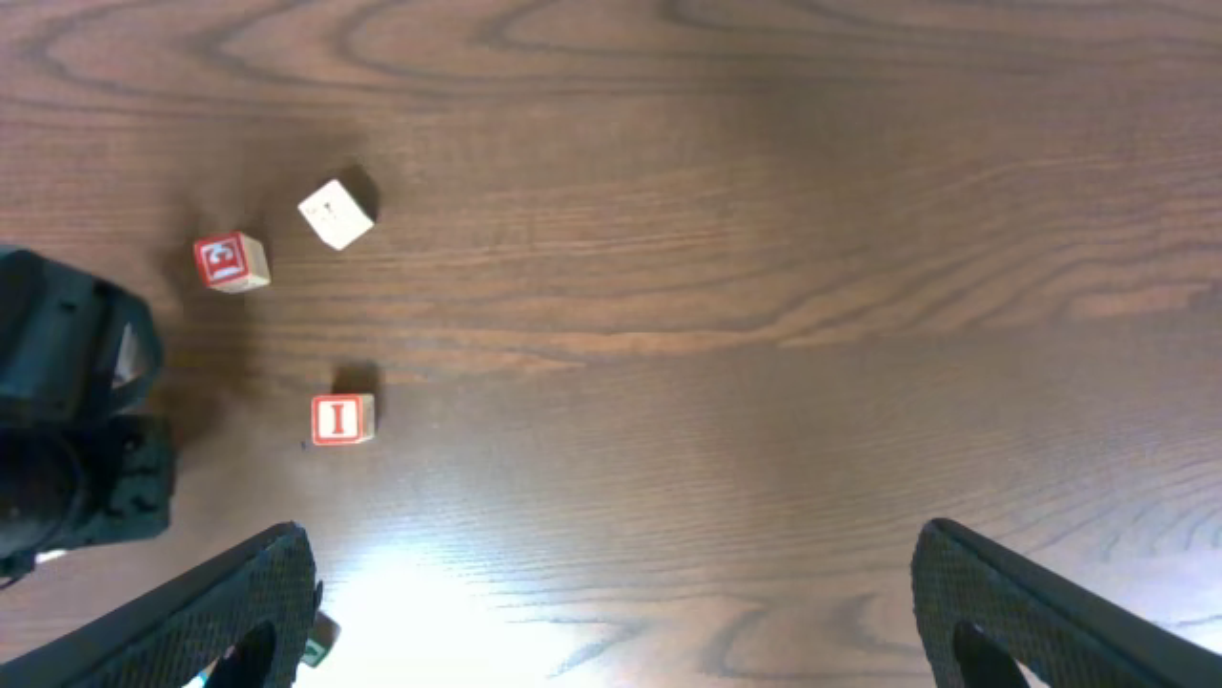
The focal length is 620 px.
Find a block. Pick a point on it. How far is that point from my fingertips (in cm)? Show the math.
Where the fingertips would meet: pixel (603, 569), depth ~ 9.5 cm
Block: pixel (231, 260), depth ~ 39.3 cm
Ahead = object depth - fingertip depth = 39.3 - 9.5 = 29.8 cm
Right of the fingertips ~ -23.8 cm
Down from the fingertips ~ -8.6 cm
Distance = sqrt(ahead**2 + right**2 + down**2) = sqrt(29.8**2 + (-23.8)**2 + (-8.6)**2) = 39.1 cm
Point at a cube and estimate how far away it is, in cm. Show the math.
Location: (337, 218)
Edge pixels: (317, 192), (354, 238)
Size in the image = sqrt((354 - 317)**2 + (238 - 192)**2) = 59 px
True size ~ 3.6 cm
Distance from the camera = focal length * true size / size in the image = 620 * 3.6 / 59 = 37.8 cm
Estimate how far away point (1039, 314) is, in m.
0.461
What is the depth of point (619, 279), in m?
0.440
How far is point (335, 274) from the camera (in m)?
0.427
